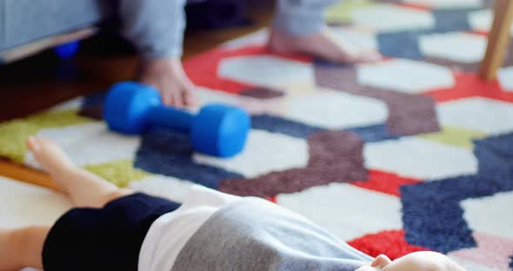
the blue dumbbell z distance from camera (m): 1.21
the blue dumbbell major axis length (m): 0.18
